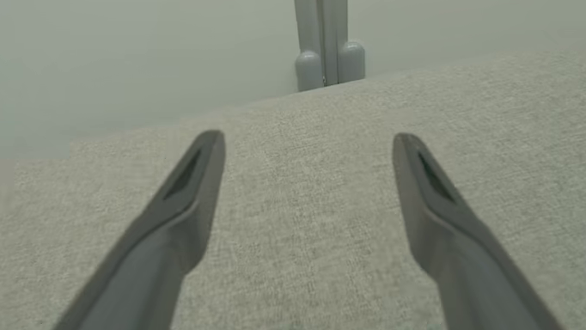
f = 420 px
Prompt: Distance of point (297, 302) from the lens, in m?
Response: 0.163 metres, roughly.

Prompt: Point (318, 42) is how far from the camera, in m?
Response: I'd say 0.611 metres.

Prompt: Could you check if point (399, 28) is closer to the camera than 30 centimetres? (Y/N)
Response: N

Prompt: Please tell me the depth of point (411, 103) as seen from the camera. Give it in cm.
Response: Estimated at 26.2 centimetres.

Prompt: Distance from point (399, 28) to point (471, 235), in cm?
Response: Straight line: 60.2 centimetres.

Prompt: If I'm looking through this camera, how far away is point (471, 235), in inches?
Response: Its depth is about 3.1 inches.

